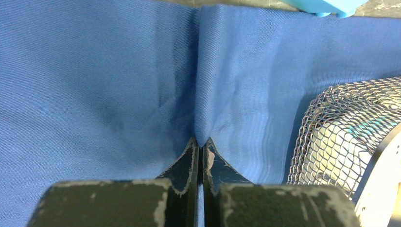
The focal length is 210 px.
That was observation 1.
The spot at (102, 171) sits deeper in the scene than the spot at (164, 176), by 5.6 centimeters.
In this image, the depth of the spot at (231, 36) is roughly 12.4 centimeters.
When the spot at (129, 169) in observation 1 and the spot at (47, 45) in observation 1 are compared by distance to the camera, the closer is the spot at (47, 45) in observation 1.
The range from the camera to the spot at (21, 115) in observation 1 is 10.9 centimeters.
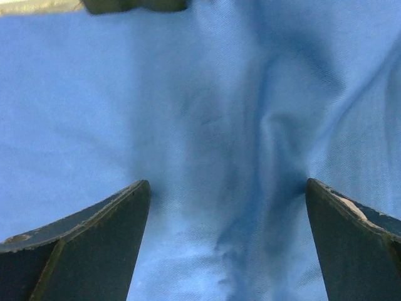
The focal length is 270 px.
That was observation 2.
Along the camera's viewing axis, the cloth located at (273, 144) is 14.2 centimeters out.
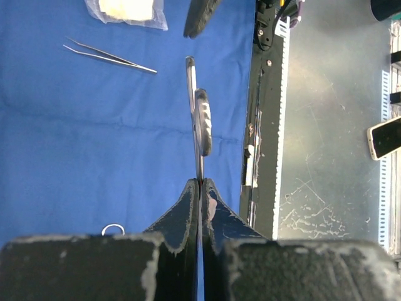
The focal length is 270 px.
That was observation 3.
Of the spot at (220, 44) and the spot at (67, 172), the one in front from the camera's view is the spot at (67, 172).
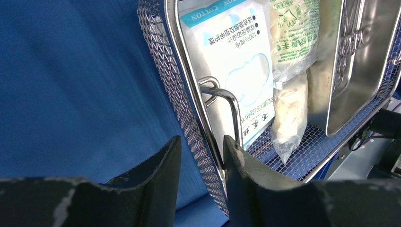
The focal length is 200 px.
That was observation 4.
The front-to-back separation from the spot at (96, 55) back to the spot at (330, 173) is 36.9 centimeters.
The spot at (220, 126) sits 15.4 centimeters from the camera.
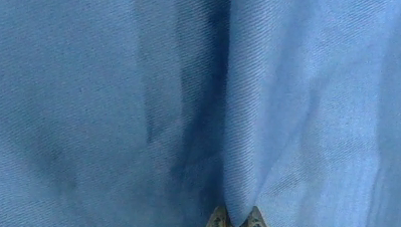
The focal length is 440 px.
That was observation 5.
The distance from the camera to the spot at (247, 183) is 13.0 centimeters.
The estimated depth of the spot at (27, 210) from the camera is 13.1 centimeters.
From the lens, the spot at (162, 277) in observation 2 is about 16.9 centimeters away.
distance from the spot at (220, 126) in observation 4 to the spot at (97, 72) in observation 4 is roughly 9.5 centimeters
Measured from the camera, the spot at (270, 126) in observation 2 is 14.1 centimeters away.
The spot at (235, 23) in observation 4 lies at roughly 14.1 centimeters from the camera.
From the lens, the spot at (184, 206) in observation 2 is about 15.8 centimeters away.
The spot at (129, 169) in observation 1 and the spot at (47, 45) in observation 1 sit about 8.5 centimeters from each other.
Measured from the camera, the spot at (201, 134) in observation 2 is 14.9 centimeters away.
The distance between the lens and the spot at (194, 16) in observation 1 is 11.6 centimeters.
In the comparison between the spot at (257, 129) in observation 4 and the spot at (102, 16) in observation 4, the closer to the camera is the spot at (102, 16) in observation 4.
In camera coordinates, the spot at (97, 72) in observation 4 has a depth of 13.9 centimeters.
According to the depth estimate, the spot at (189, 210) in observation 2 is 15.8 centimeters from the camera.
